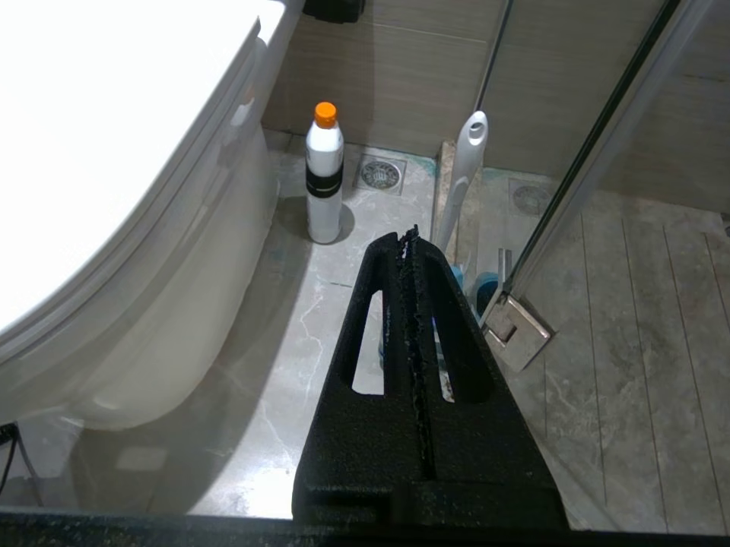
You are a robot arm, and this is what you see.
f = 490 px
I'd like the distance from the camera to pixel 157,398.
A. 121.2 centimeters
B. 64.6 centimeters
B.
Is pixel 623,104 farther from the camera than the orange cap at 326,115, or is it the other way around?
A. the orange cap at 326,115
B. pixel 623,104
A.
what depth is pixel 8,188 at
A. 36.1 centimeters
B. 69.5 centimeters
A.
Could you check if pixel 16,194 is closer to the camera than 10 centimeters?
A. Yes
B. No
B.
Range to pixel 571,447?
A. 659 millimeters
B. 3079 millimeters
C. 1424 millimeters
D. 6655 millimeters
A.
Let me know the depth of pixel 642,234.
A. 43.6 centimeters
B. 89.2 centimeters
B.
